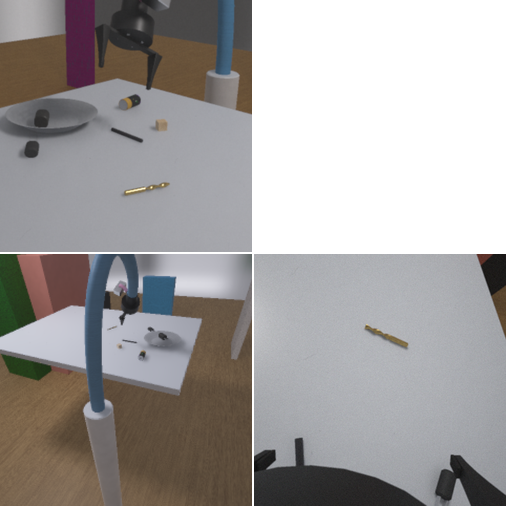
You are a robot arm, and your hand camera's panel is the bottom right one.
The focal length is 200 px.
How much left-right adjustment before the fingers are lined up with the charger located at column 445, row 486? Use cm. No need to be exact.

right: 9 centimeters

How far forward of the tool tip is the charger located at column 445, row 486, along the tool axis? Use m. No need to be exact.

0.13 meters

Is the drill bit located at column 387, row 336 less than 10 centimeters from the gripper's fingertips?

no

